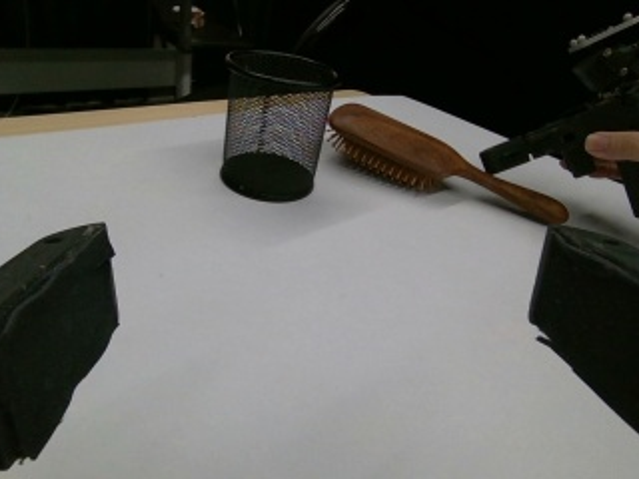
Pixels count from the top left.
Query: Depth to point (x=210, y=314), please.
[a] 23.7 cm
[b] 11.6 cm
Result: a
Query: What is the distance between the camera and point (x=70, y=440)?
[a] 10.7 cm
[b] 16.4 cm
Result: b
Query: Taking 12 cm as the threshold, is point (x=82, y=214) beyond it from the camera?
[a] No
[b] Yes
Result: b
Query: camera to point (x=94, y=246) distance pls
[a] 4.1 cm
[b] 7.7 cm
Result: b
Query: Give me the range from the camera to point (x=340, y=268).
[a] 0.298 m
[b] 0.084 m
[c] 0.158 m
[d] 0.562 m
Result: a
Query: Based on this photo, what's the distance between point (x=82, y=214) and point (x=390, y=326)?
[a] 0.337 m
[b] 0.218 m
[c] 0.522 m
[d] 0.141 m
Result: b
